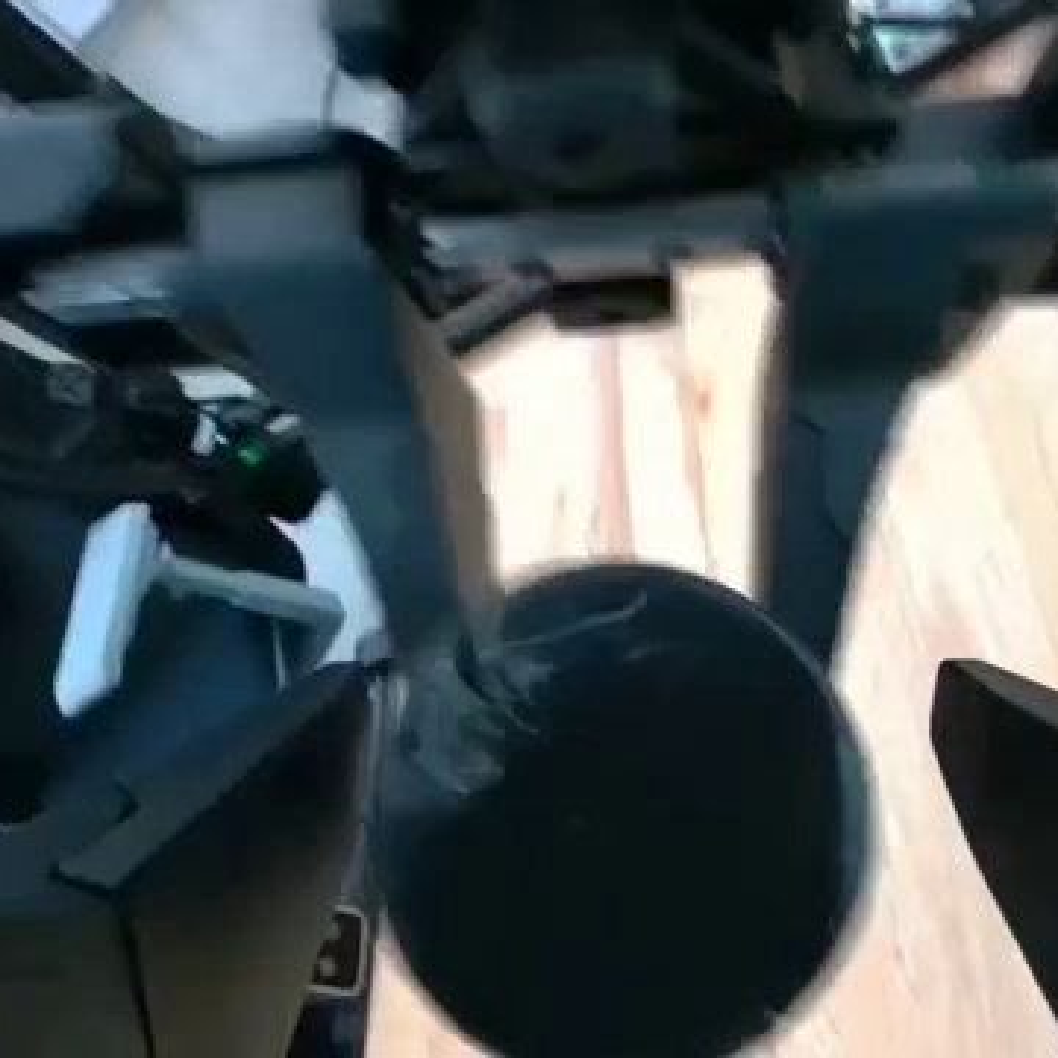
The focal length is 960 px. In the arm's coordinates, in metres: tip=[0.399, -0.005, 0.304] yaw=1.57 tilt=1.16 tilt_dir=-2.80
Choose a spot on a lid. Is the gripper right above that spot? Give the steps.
Lid: pixel (627, 809)
Going straight down, the gripper lands at: (648, 699)
Error right in the picture ≈ 0.008 m, ignoring height (the point only appears left of the landing spot because of the viewpoint)
Error up in the picture ≈ -0.022 m
Picture right, in the arm's axes = (cos(yaw), sin(yaw)) = (cos(1.57), sin(1.57)) = (0.001, 1.000)
Picture up, in the arm's axes = (-sin(yaw), cos(yaw)) = (-1.000, 0.001)
Move = error right × picture right + error up × picture up = 0.008 × (0.001, 1.000) + (-0.022) × (-1.000, 0.001) = (0.022, 0.008) m
New position = tip + move = (0.399, -0.005) + (0.022, 0.008) = (0.421, 0.003) m
Length of the move = √(0.022² + 0.008²) = 0.023 m
Lined up (within 0.02 m)? 0.023 ≥ 0.02, so no
